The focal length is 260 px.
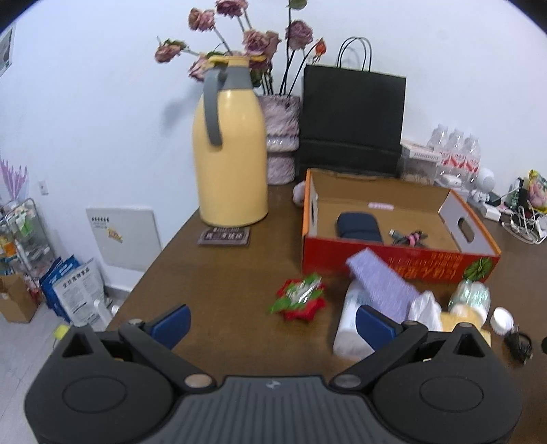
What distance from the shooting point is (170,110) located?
682 millimetres

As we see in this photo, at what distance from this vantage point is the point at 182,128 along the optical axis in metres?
0.710

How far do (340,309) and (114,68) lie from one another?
1.001 m

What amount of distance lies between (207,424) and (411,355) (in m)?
0.072

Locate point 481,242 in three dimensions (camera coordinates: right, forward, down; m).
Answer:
(0.360, 0.332, -0.008)

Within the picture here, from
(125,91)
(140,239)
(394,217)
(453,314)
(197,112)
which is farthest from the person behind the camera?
(140,239)

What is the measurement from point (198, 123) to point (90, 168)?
80.1cm

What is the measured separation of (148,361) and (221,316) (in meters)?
0.233

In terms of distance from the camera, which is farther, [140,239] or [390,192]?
[140,239]

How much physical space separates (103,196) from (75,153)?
0.809 ft

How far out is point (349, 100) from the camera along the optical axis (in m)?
0.513

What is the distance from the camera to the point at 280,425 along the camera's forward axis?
4.5cm

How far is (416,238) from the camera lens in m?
0.392

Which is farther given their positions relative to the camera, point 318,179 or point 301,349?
point 318,179

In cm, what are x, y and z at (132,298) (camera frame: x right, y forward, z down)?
(-19.7, 31.1, 7.2)

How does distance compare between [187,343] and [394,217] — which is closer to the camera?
[187,343]

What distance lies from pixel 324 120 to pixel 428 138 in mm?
345

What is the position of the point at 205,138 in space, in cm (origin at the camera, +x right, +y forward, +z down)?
(-11.0, 37.6, -17.6)

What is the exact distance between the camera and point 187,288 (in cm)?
33.4

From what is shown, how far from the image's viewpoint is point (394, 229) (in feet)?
1.451

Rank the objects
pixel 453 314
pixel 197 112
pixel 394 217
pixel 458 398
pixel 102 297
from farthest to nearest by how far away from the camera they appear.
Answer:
pixel 102 297
pixel 394 217
pixel 197 112
pixel 453 314
pixel 458 398

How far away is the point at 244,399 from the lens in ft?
0.172

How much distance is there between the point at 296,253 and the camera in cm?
40.3
